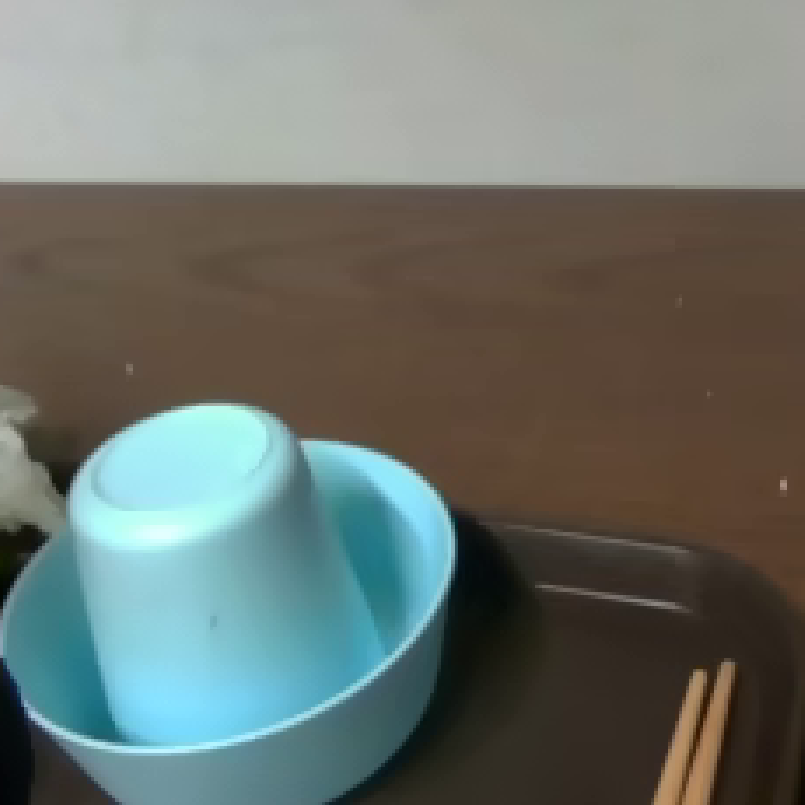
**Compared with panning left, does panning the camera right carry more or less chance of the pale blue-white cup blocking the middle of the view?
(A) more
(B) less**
B

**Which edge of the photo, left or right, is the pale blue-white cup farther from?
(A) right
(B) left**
A

